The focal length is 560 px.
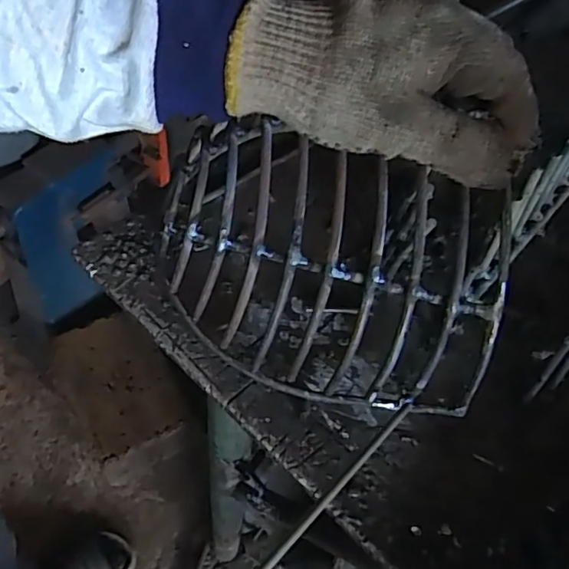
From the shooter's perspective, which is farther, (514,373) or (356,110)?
(514,373)

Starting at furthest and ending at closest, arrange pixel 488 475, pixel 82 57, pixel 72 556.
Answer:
pixel 72 556
pixel 488 475
pixel 82 57

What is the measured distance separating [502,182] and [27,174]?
1.00 m

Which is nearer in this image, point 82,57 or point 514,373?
point 82,57

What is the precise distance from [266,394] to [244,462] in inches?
13.22

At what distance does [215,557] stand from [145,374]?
0.37 metres

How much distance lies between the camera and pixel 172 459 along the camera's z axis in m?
1.16

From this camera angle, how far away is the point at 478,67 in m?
0.26

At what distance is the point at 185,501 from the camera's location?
1.12 metres

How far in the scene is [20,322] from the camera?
52.74 inches

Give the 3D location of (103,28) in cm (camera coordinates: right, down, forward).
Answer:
(-7.9, -11.1, 24.5)

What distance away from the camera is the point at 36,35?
0.790 ft

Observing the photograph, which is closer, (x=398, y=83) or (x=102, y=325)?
(x=398, y=83)

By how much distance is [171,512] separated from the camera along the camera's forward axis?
110.9cm

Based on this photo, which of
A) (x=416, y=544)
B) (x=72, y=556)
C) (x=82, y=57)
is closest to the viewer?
(x=82, y=57)

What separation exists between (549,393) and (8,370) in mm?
1240

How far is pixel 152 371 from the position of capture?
1.14 meters

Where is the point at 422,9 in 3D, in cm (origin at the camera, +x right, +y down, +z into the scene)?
(6.2, -12.5, 25.5)

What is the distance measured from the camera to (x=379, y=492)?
0.28m

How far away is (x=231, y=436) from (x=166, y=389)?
58.9 centimetres

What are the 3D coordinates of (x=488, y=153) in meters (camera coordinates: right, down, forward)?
(0.092, -0.059, 0.254)

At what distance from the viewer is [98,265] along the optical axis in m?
0.35

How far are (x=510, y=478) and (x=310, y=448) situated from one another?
0.11m
